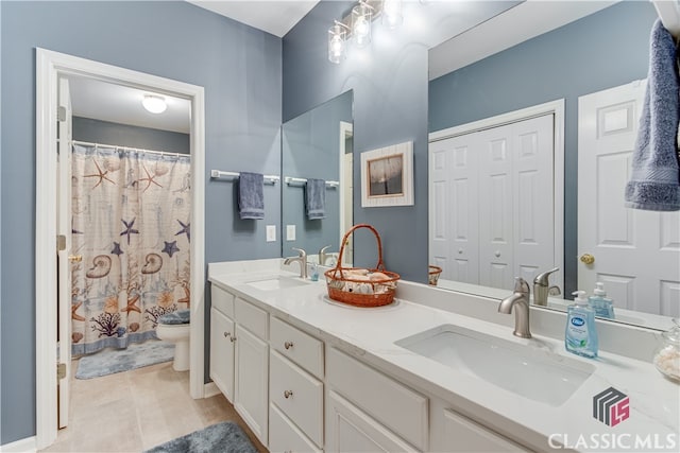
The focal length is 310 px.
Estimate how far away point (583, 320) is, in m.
0.85
